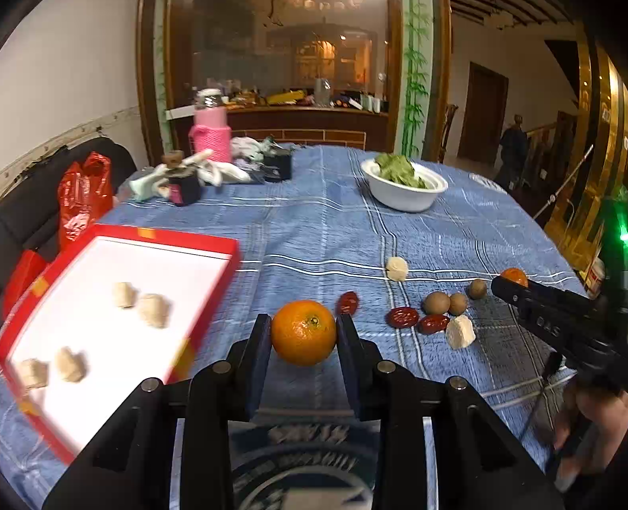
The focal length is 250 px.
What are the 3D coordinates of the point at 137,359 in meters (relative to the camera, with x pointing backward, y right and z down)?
(-0.149, -0.143, 0.086)

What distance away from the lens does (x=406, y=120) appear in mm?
1122

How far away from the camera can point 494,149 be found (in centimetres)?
356.8

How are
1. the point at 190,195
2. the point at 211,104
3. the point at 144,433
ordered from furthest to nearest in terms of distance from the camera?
the point at 211,104
the point at 190,195
the point at 144,433

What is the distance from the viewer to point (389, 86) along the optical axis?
0.956 m

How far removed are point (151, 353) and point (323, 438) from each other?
5.84 inches

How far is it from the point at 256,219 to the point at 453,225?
0.306m

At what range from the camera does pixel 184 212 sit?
34.5 cm

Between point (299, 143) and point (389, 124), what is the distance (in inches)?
17.81

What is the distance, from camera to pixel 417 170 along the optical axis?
1.349 ft

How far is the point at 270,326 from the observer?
0.114m

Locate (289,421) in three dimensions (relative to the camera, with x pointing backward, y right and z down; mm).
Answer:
(-135, -15, 110)

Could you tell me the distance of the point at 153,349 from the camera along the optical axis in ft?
0.525

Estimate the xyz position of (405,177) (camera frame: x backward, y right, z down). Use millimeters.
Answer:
(-356, 145, -122)

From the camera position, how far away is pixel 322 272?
0.250 meters

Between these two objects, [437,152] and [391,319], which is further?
[437,152]

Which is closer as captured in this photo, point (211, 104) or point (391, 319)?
point (391, 319)

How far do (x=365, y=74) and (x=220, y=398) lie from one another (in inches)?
55.48

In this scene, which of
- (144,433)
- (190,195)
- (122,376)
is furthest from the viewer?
(190,195)

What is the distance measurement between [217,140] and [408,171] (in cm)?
36.4

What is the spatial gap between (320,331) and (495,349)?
19.2 cm

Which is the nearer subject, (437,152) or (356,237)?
(356,237)

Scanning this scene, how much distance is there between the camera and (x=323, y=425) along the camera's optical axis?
133 mm
